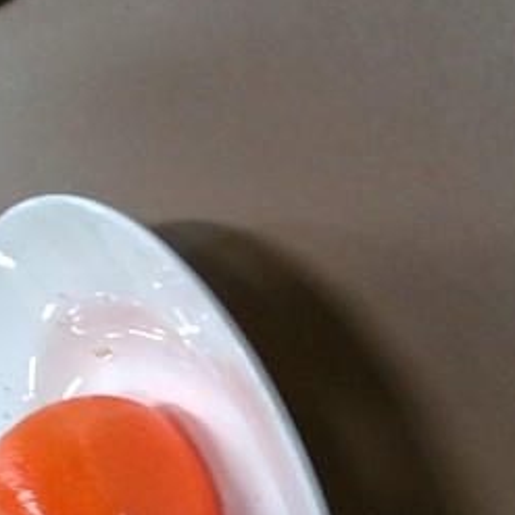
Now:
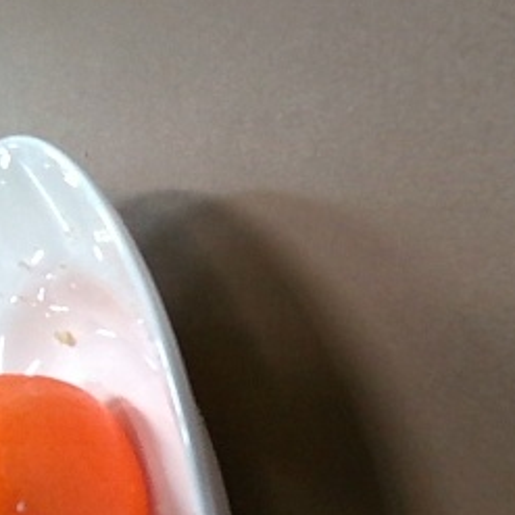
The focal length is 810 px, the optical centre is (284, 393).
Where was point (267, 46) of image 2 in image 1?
[235, 104]
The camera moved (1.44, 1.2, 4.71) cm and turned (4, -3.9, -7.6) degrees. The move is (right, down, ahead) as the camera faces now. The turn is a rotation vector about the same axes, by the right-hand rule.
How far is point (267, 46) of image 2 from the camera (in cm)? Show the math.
Match in image 1: (235, 104)
Lens distortion: small
With the camera's turn undone = (235, 104) rotated by (-4, 3.9, 7.6) degrees = (325, 166)
Parallax in y = 166 - 46 = 120 px
Pixels from centre = 166 - 393 = -227 px
Depth = (focal length * move down - pixels from centre * move ahead) / parallax = (810 * 1.2 - (-227) * 4.71) / 120 = (972 - (-1069.17)) / 120 = 2041.17 / 120 = 17.0 cm
